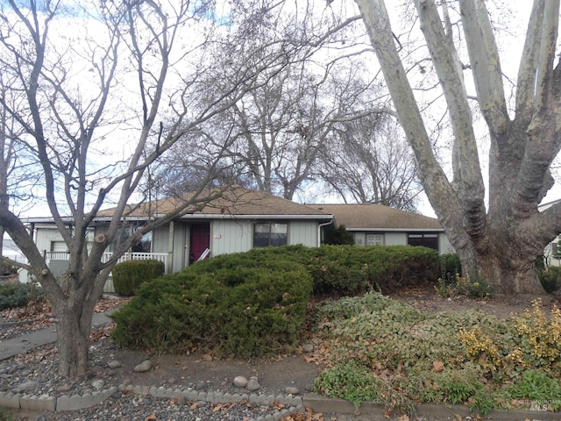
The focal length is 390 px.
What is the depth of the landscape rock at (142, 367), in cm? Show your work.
Endpoints: (134, 371), (151, 362)
Actual size: about 24.4 cm
Size in the image = sqrt((151 - 134)^2 + (371 - 362)^2) = 19 px
Distance from the camera = focal length * actual size / size in the image = 390 * 24.4 / 19 = 500.8 cm
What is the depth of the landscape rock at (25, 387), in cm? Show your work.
Endpoints: (16, 389), (38, 383)
Actual size: about 24.8 cm
Size in the image = sqrt((38 - 16)^2 + (389 - 383)^2) = 23 px
Distance from the camera = focal length * actual size / size in the image = 390 * 24.8 / 23 = 420.5 cm
